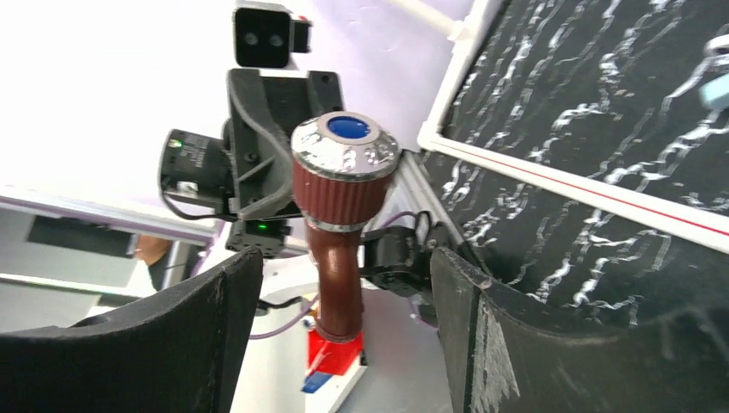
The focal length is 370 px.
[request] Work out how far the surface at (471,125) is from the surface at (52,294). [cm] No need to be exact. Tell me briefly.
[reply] ~326 centimetres
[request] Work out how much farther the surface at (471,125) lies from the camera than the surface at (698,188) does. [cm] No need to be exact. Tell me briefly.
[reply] 31 centimetres farther.
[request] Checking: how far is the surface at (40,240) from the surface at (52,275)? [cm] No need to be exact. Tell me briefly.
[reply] Roughly 258 centimetres in a straight line.
